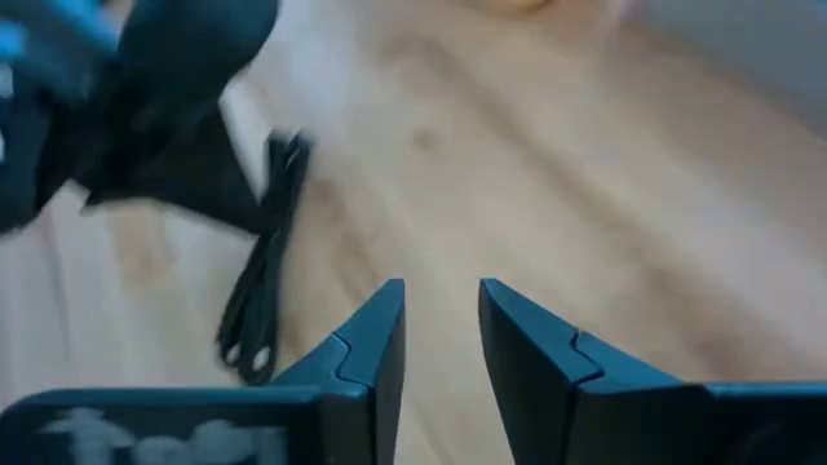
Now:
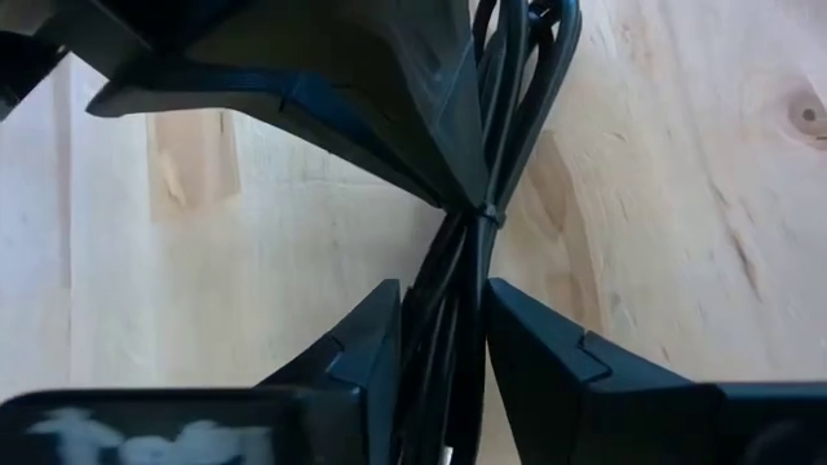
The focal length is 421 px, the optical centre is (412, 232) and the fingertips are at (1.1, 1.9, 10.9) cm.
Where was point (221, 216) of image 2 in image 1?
[167, 278]
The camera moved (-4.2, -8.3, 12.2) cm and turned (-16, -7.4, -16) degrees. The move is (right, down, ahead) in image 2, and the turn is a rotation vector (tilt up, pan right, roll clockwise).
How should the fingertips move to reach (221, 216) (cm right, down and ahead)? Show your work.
Same point in image 1: (167, 278)
Lens distortion: small
Corrected for the turn = (167, 278) rotated by (16, 7.4, 16) degrees = (242, 102)
Disparity in y = 102 - 216 = -114 px
Pixels from centre = 102 - 232 = -130 px
Depth = (focal length * move down - pixels from centre * move ahead) / disparity = (421 * (-8.3) - (-130) * 12.2) / (-114) = (-3494.3 - (-1586)) / (-114) = -1908.3 / (-114) = 16.7 cm
Right of the camera = (x - centre x) * depth / focal length = (221 - 412) * 16.7 / 421 = -7.6 cm
Down from the camera = (y - centre y) * depth / focal length = (216 - 232) * 16.7 / 421 = -0.6 cm
Offset = (right, down, depth) - fingertips = (-7.6, -0.6, 16.7) - (1.1, 1.9, 10.9) = (-8.7, -2.5, 5.8) cm
Would the fingertips close on that exact spot? no
